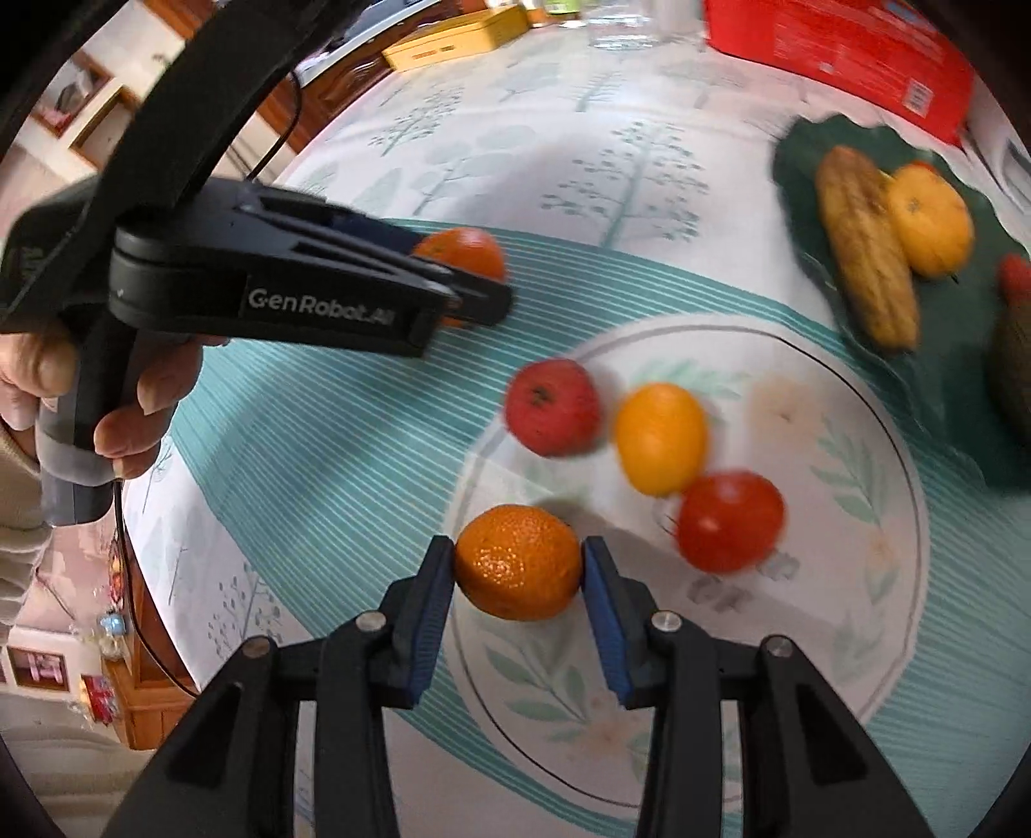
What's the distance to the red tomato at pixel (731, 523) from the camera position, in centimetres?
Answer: It's roughly 9.6 centimetres from the lens.
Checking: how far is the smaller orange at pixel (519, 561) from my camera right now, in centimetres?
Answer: Close to 10.6 centimetres.
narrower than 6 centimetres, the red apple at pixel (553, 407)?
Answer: Yes.
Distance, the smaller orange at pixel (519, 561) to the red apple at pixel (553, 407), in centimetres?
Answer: roughly 4.8 centimetres
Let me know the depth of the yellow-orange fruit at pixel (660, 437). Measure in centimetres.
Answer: 10.9 centimetres, roughly.
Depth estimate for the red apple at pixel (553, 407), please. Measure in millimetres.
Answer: Estimated at 122 millimetres.
